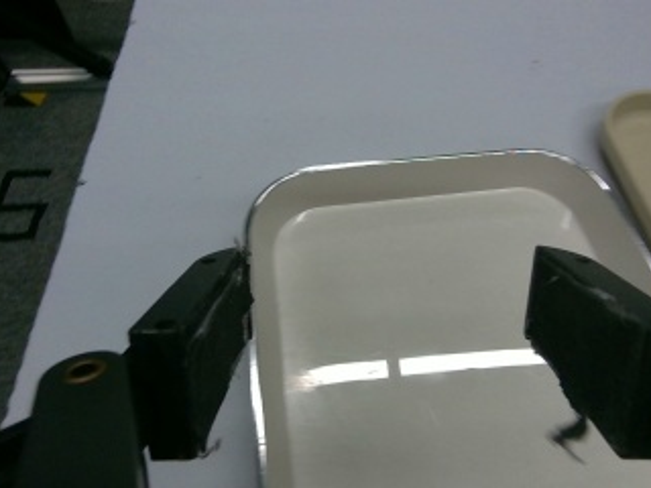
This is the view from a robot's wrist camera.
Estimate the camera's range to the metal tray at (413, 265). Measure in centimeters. 18.6 centimeters
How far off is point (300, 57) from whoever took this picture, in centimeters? 26.0 centimeters
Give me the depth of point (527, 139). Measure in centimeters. 22.6 centimeters
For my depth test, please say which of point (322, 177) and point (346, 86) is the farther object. point (346, 86)
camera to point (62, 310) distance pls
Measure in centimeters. 18.2 centimeters
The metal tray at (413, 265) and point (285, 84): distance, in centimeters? 13.1 centimeters
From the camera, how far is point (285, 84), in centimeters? 24.8 centimeters
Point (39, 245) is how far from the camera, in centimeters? 95.7 centimeters
